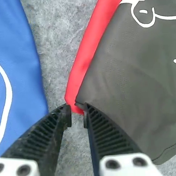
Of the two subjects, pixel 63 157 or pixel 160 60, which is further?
pixel 63 157

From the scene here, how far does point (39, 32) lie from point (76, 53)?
4.4cm

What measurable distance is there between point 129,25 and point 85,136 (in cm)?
13.2

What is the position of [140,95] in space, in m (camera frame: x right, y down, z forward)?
(0.051, 0.007, 0.167)

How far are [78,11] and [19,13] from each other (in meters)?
0.060

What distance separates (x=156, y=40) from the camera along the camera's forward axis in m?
0.166

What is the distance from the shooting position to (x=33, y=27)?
165 millimetres

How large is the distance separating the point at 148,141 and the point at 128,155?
0.113 metres

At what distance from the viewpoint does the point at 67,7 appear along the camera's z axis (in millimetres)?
175

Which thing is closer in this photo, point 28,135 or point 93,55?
point 28,135

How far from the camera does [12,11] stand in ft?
0.495

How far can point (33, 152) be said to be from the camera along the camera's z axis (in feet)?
0.275

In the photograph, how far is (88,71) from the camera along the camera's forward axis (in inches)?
6.07

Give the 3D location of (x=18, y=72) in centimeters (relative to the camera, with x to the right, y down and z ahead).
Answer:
(-6.9, -1.6, 16.4)

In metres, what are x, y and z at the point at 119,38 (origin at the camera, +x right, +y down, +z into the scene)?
(0.029, -0.046, 0.155)

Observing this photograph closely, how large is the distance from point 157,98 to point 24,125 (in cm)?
13.5

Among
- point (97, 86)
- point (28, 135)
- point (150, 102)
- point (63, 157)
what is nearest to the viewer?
point (28, 135)

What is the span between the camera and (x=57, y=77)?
18.1 centimetres

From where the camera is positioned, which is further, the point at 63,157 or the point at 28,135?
the point at 63,157

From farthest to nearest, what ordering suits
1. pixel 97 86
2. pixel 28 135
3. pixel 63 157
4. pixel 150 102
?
pixel 63 157 > pixel 150 102 > pixel 97 86 > pixel 28 135

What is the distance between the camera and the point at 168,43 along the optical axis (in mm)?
171

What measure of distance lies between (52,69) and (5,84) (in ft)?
0.160

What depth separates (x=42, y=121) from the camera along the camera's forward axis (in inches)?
4.18
